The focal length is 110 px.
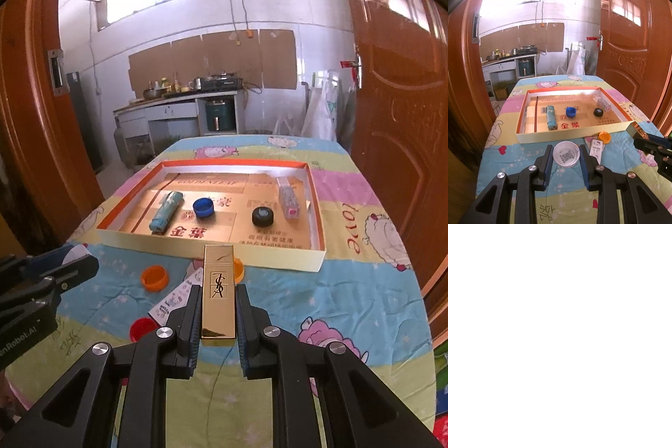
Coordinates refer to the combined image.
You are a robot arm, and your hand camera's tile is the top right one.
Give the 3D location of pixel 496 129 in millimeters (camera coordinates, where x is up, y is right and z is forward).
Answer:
(-44, -180, 256)

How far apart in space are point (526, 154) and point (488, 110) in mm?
183

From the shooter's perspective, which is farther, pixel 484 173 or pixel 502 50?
pixel 502 50

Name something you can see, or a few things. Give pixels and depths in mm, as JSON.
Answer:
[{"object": "white round cap", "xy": [566, 155], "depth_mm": 109}]

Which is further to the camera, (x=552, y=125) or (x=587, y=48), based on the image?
(x=587, y=48)

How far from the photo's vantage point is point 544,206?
0.383 ft

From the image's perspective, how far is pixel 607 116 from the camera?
30.4 centimetres

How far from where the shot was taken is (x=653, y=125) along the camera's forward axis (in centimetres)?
26.9

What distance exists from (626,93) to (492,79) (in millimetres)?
1976

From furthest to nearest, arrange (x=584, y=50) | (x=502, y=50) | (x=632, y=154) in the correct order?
(x=502, y=50)
(x=584, y=50)
(x=632, y=154)

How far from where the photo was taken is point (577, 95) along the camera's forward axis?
412mm

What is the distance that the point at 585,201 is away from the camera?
122 millimetres

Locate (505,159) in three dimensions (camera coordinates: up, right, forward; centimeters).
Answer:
(-9.7, -11.8, 18.5)

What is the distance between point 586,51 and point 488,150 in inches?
79.24

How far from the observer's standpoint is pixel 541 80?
0.58 meters

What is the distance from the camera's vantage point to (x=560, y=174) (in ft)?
0.55

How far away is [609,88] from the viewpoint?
51.8cm

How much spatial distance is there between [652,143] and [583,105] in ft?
0.84
